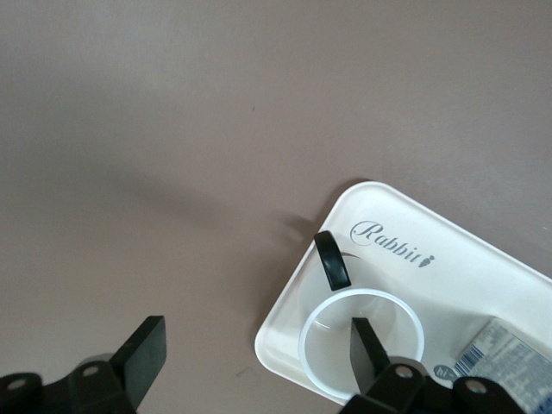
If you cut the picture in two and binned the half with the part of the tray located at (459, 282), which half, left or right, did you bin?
right
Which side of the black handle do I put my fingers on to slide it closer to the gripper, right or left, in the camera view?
right
